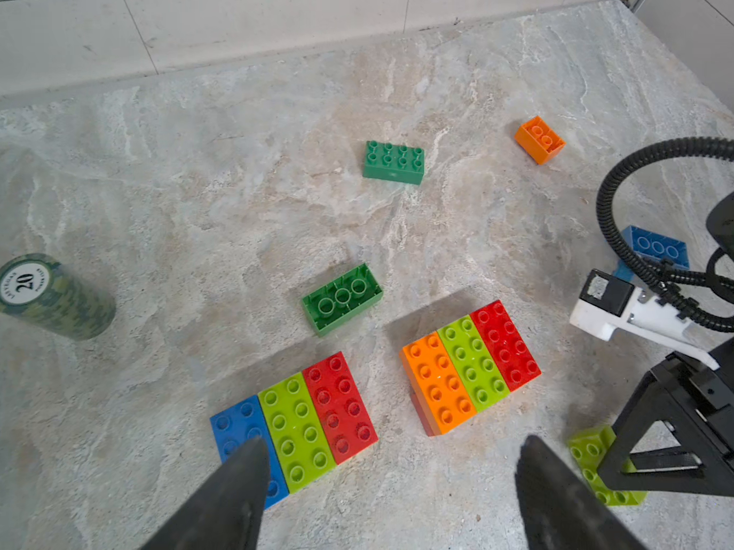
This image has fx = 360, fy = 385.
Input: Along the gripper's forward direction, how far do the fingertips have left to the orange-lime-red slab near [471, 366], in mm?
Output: 141 mm from the fingertips.
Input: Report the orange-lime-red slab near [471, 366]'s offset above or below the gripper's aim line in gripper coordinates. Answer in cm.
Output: The up/down move of the end effector in its own frame that lines it up with the orange-lime-red slab near [471, 366] is 11.2 cm down.
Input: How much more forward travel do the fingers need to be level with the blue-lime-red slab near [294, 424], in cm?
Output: Something like 10.1 cm.
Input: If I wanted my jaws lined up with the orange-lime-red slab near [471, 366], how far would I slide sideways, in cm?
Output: My estimate is 5.9 cm right.
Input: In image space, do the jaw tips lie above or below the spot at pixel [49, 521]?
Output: In the photo, the jaw tips are above the spot at pixel [49, 521].
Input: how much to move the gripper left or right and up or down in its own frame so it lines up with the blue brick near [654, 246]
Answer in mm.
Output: To line the gripper up with the blue brick near [654, 246] in its own frame, it should move 275 mm right and 83 mm down.
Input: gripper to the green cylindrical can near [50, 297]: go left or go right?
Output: That's left.
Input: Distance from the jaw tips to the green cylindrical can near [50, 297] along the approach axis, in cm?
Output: That'd be 12.5 cm.
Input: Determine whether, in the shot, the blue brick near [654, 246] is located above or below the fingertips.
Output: The blue brick near [654, 246] appears above the fingertips in the shot.
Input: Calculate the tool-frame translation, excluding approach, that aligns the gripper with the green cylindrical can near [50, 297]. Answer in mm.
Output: The gripper should go 216 mm left and 41 mm down.
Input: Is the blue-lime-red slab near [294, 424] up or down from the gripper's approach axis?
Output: For pointing at the blue-lime-red slab near [294, 424], the required vertical shift in the gripper frame is down.
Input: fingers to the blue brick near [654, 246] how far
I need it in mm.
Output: About 396 mm.
